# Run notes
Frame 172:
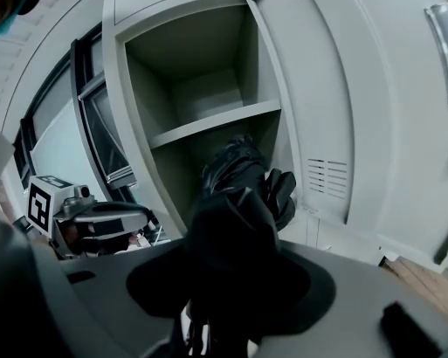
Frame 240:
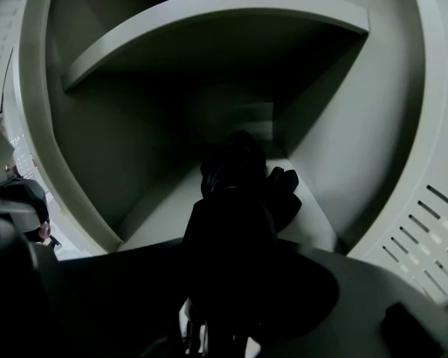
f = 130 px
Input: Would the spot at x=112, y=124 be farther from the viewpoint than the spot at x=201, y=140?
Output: no
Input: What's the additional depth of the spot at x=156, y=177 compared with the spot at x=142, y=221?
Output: 9.3 cm
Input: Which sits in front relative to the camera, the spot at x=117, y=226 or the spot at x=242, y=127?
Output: the spot at x=117, y=226
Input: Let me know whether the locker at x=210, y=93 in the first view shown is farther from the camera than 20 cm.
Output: yes
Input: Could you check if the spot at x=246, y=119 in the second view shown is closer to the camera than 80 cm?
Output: yes
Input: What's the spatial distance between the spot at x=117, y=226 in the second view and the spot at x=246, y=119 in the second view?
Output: 41.9 cm
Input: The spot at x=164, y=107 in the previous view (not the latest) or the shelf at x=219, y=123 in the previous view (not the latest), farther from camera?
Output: the spot at x=164, y=107 in the previous view (not the latest)
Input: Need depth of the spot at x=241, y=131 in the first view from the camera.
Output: 56.4 cm
